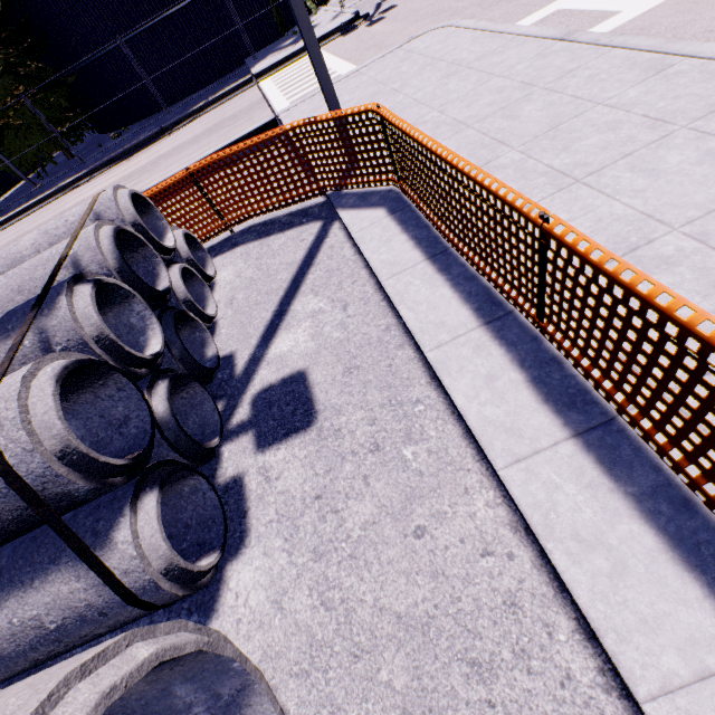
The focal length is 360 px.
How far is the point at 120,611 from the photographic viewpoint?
8.19ft

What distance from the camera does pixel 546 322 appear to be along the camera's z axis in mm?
2949

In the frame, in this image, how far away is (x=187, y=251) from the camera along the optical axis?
5.43 meters

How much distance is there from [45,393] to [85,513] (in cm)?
101

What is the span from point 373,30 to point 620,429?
1683 cm

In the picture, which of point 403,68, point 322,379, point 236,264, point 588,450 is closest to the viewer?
point 588,450

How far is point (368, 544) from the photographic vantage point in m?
2.72

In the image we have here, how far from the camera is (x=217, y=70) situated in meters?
18.7

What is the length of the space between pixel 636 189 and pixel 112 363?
208 inches

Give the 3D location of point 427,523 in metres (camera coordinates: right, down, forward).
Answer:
(0.52, 1.24, 2.66)

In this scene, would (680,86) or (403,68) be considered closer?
(680,86)

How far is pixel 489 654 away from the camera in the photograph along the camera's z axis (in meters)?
2.12

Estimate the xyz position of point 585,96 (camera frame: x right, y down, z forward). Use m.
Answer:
(3.23, -3.69, 5.06)

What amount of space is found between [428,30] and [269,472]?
12152 millimetres

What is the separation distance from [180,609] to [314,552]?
1241 mm

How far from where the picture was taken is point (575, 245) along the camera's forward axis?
210 centimetres

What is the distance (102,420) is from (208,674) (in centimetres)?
206

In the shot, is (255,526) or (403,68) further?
(403,68)

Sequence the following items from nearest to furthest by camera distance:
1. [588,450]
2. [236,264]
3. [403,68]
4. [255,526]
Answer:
[588,450] < [255,526] < [236,264] < [403,68]

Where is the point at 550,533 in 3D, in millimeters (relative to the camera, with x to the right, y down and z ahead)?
(1209, 1104, 2242)

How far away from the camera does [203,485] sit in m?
3.26

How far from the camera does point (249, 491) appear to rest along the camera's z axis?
133 inches

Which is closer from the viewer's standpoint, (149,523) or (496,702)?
(496,702)
